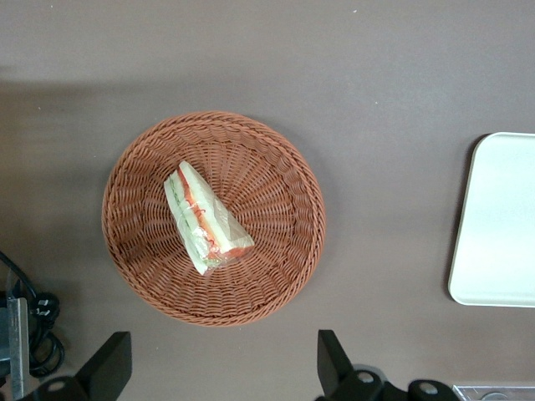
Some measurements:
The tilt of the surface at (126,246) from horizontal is 62 degrees.
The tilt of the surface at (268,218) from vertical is 87 degrees.
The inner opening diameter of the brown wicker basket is 27 centimeters.
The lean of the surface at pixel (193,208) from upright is 50 degrees.
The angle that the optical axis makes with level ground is 79 degrees.
